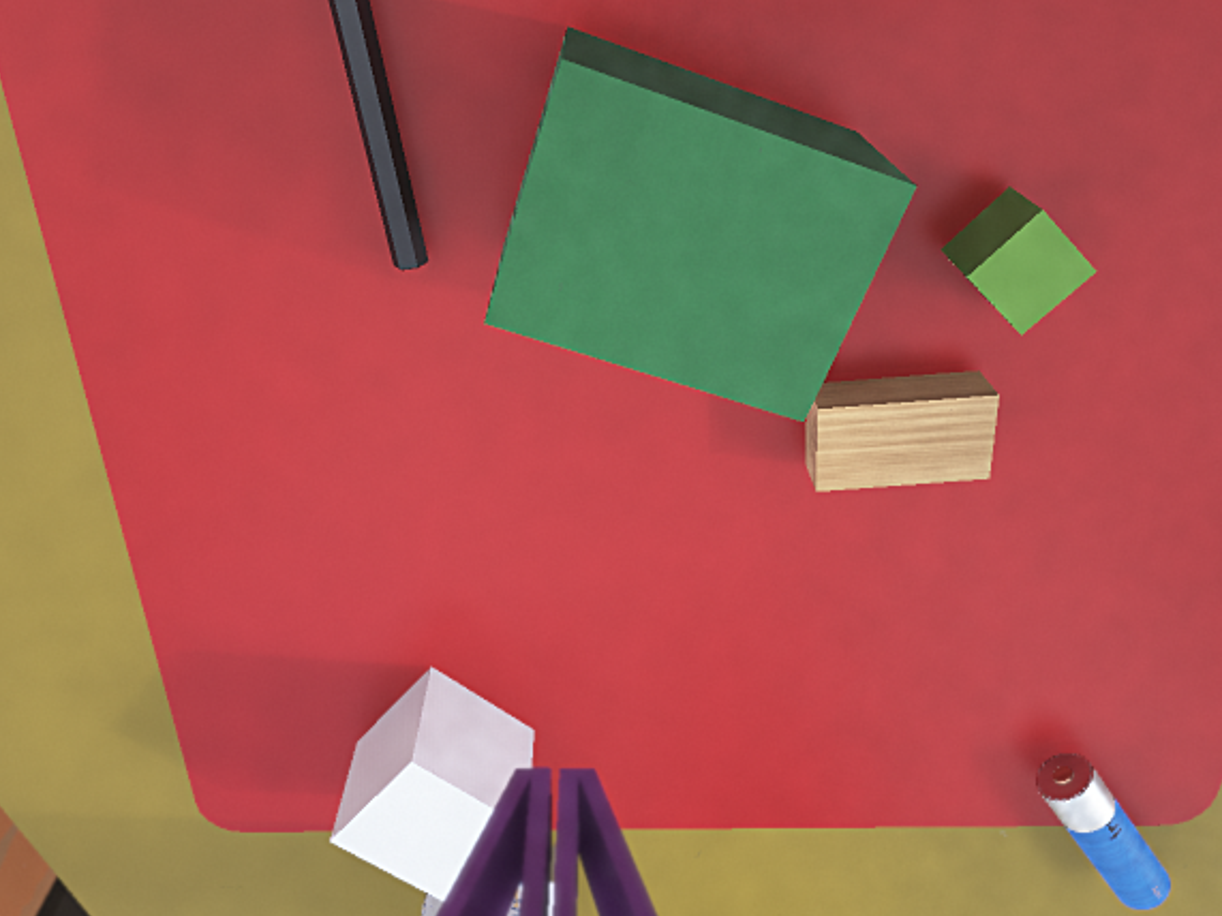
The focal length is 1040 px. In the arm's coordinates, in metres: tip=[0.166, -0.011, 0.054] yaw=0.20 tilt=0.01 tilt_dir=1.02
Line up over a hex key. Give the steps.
Hex key: pixel (377, 118)
Going straight down, the gripper lands at: (573, 343)
Offset right in the picture ≈ -0.044 m
Offset up in the picture ≈ 0.035 m
Picture right, in the arm's axes = (cos(yaw), sin(yaw)) = (cos(0.20), sin(0.20)) = (0.980, 0.199)
Picture up, in the arm's axes = (-sin(yaw), cos(yaw)) = (-0.199, 0.980)
Move = offset right × picture right + offset up × picture up = -0.044 × (0.980, 0.199) + 0.035 × (-0.199, 0.980) = (-0.050, 0.026) m
Target = tip + move = (0.166, -0.011) + (-0.050, 0.026) = (0.116, 0.015) m
Distance to move = √((-0.050)² + 0.026²) = 0.056 m
Lined up to begin with (within 0.02 m)? 0.056 ≥ 0.02, so no
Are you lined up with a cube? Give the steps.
Cube: pixel (1017, 260)
Going straight down, the gripper lands at: (573, 343)
Offset right in the picture ≈ 0.100 m
Offset up in the picture ≈ 0.008 m
Picture right, in the arm's axes = (cos(yaw), sin(yaw)) = (cos(0.20), sin(0.20)) = (0.980, 0.199)
Picture up, in the arm's axes = (-sin(yaw), cos(yaw)) = (-0.199, 0.980)
Move = offset right × picture right + offset up × picture up = 0.100 × (0.980, 0.199) + 0.008 × (-0.199, 0.980) = (0.096, 0.028) m
Target = tip + move = (0.166, -0.011) + (0.096, 0.028) = (0.262, 0.017) m
Distance to move = √(0.096² + 0.028²) = 0.100 m
Lined up (within 0.02 m)? 0.100 ≥ 0.02, so no
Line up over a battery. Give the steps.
Battery: pixel (1103, 831)
Going straight down, the gripper lands at: (573, 343)
Offset right in the picture ≈ 0.168 m
Offset up in the picture ≈ -0.179 m
Picture right, in the arm's axes = (cos(yaw), sin(yaw)) = (cos(0.20), sin(0.20)) = (0.980, 0.199)
Picture up, in the arm's axes = (-sin(yaw), cos(yaw)) = (-0.199, 0.980)
Move = offset right × picture right + offset up × picture up = 0.168 × (0.980, 0.199) + (-0.179) × (-0.199, 0.980) = (0.200, -0.142) m
Target = tip + move = (0.166, -0.011) + (0.200, -0.142) = (0.366, -0.153) m
Distance to move = √(0.200² + (-0.142)²) = 0.245 m
Lined up to begin with (within 0.02 m)? 0.245 ≥ 0.02, so no
